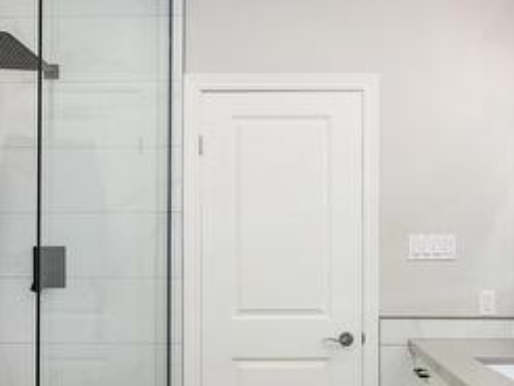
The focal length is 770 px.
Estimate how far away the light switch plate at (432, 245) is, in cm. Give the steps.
Edges: (407, 246), (457, 246)
True size ≈ 22.2 cm
Apparent size = 457 − 407 = 50 px
Depth = focal length × true size / apparent size = 770 × 22.2 / 50 = 341.9 cm
